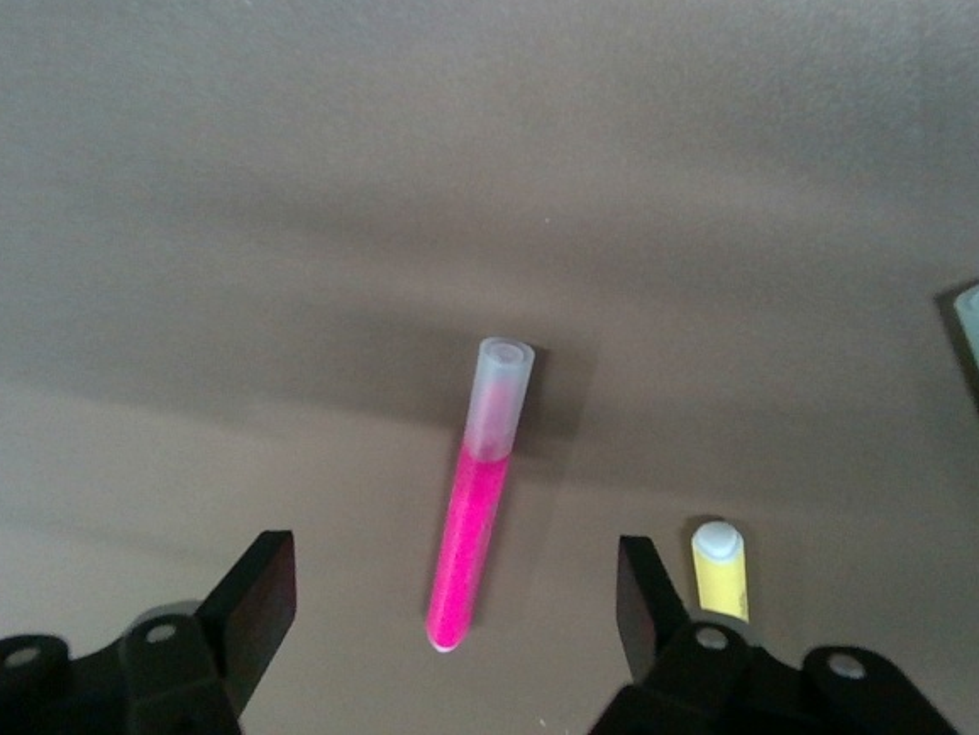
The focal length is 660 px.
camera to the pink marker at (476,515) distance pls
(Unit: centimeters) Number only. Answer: 21.2
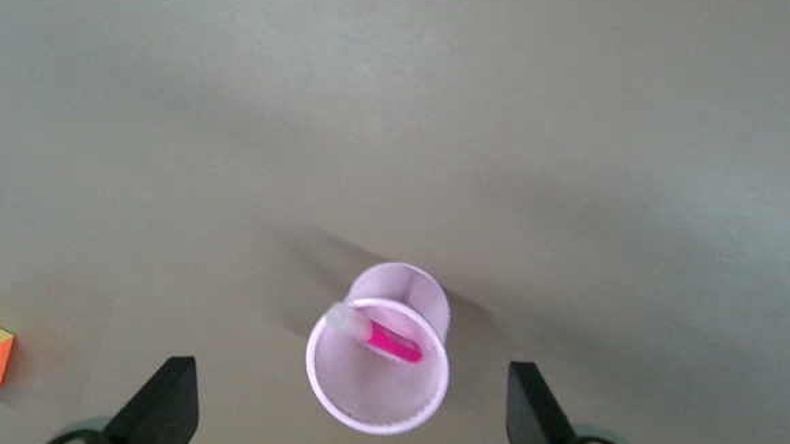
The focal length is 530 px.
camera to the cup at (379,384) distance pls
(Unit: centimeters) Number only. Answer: 38.2
